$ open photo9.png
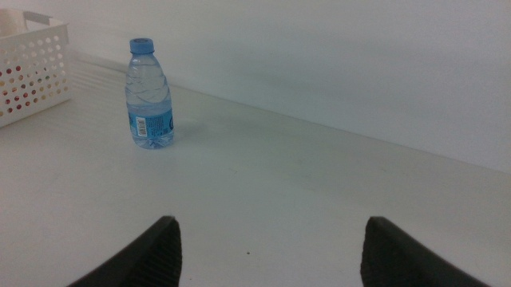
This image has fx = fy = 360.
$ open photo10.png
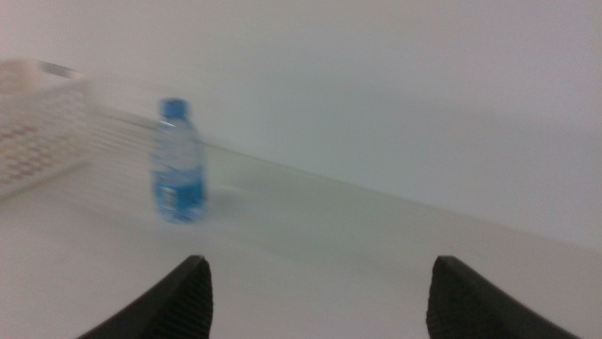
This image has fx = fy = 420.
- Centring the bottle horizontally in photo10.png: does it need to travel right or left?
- right
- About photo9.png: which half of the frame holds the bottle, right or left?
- left
